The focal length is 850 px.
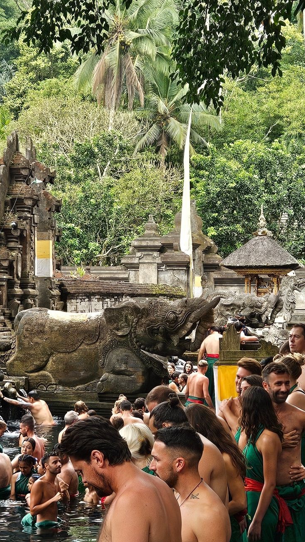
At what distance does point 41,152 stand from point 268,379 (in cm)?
3524

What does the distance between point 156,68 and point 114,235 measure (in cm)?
1540

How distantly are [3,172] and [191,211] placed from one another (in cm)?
878

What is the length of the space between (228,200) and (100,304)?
15.2 meters

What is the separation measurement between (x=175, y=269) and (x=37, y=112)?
57.8 feet

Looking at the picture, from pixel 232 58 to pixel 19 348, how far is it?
454 inches

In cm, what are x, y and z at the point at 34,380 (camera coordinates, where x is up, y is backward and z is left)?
(-263, -2047, 284)

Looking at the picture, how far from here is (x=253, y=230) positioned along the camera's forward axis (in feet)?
133

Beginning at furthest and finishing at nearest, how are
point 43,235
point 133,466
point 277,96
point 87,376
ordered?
point 277,96, point 43,235, point 87,376, point 133,466

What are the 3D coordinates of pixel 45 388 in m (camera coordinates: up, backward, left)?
(-2.82, -20.37, 2.57)

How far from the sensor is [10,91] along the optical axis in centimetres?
5054

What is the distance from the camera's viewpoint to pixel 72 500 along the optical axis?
11056 mm

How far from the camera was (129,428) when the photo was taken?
687 cm

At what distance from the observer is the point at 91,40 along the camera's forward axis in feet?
37.2

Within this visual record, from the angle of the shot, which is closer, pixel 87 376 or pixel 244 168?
pixel 87 376

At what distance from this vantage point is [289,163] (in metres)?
40.8

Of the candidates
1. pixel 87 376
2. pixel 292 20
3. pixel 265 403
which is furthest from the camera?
pixel 87 376

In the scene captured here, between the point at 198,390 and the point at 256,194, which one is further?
the point at 256,194

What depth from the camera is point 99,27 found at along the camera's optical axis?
11.3 m

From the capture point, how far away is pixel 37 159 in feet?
129

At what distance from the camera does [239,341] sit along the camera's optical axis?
10.1 metres

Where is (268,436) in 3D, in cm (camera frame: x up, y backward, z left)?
(-111, -569, -78)

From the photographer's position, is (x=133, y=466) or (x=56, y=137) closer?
(x=133, y=466)
